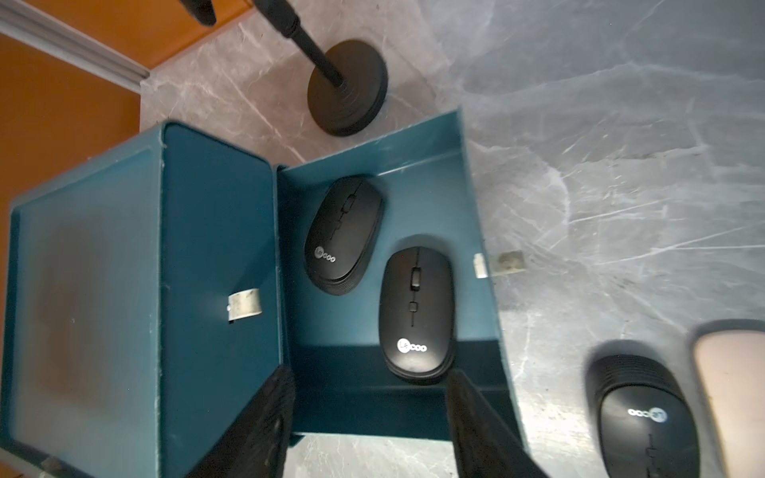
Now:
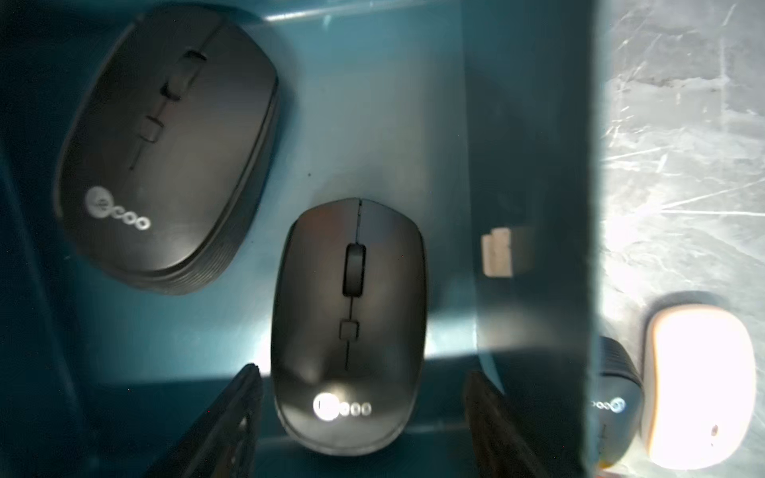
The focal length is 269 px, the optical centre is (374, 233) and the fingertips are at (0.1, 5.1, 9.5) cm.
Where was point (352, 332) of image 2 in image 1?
[414, 307]
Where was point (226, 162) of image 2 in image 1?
[364, 233]
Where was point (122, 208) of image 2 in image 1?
[326, 254]
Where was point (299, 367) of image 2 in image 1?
[390, 326]
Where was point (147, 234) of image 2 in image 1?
[333, 263]
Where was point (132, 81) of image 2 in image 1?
[331, 208]
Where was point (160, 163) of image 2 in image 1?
[340, 236]
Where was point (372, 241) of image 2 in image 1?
[424, 265]
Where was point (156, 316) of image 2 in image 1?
[329, 308]
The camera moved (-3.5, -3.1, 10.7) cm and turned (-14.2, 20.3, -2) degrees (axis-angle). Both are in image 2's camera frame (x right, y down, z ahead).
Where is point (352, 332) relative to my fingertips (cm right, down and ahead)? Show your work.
In image 1: (414, 307)
Lens distortion: small
With the camera's turn undone = (414, 307) rotated by (14.2, -20.3, 2) degrees = (316, 238)
Parallax in y = 238 - 332 = -94 px
Pixels from centre = 238 - 233 = 5 px
Depth = (focal length * move down - pixels from centre * move ahead) / parallax = (269 * (-3.1) - 5 * 10.7) / (-94) = (-833.9 - 53.5) / (-94) = -887.4 / (-94) = 9.4 cm
Right of the camera ~ -0.8 cm
Down from the camera ~ 3.3 cm
From the fingertips = (right, down, depth) - fingertips = (-0.8, 3.3, 9.4) - (0.1, 5.1, 9.5) = (-0.9, -1.8, -0.1) cm
If I closed now, would that point be between the fingertips? maybe
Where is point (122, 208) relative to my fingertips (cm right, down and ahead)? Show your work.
In image 1: (326, 254)
Lens distortion: small
With the camera's turn undone = (326, 254) rotated by (14.2, -20.3, 2) degrees = (215, 180)
Parallax in x = 215 - 122 = 93 px
Pixels from centre = 215 - 374 = -159 px
Depth = (focal length * move right - pixels from centre * move ahead) / parallax = (269 * (-3.5) - (-159) * 10.7) / 93 = (-941.5 - (-1701.3)) / 93 = 759.8 / 93 = 8.2 cm
Right of the camera = (x - centre x) * depth / focal length = (122 - 374) * 8.2 / 269 = -7.7 cm
Down from the camera = (y - centre y) * depth / focal length = (208 - 233) * 8.2 / 269 = -0.8 cm
From the fingertips = (right, down, depth) - fingertips = (-7.7, -0.8, 8.2) - (0.1, 5.1, 9.5) = (-7.8, -5.9, -1.3) cm
If I closed now, would that point be between the fingertips? no
